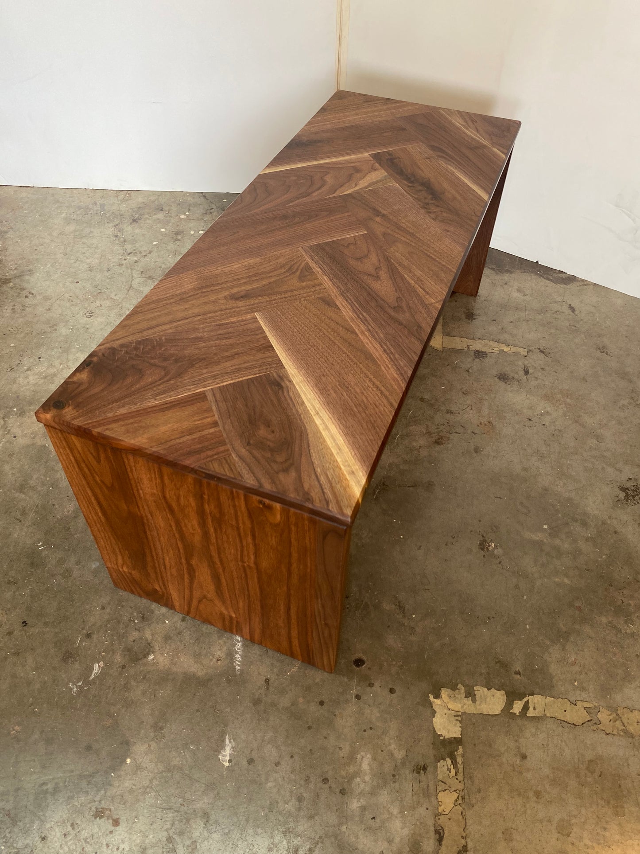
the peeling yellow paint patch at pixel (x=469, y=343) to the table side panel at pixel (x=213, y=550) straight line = 0.9 metres.
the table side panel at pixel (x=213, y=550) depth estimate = 1.3 metres.
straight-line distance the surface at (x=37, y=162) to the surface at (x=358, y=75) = 0.9 metres.
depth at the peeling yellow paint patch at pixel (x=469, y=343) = 2.0 metres.
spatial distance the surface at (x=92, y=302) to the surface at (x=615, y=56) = 1.3 metres.
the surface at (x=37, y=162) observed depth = 2.4 metres.
